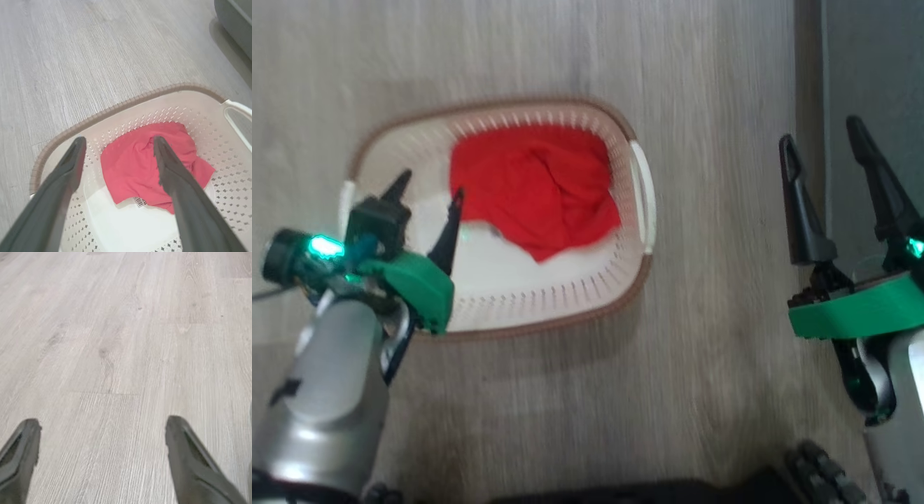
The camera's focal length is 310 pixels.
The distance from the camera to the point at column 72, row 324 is 95.3 cm.
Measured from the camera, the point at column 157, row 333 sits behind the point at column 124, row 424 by 24.1 cm.
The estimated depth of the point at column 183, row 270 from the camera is 118.8 cm.
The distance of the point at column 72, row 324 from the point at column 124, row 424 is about 43.9 cm.
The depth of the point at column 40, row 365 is 80.7 cm.
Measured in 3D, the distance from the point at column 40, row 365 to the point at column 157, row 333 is 32.8 cm.
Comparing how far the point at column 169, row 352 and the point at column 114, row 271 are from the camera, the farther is the point at column 114, row 271.
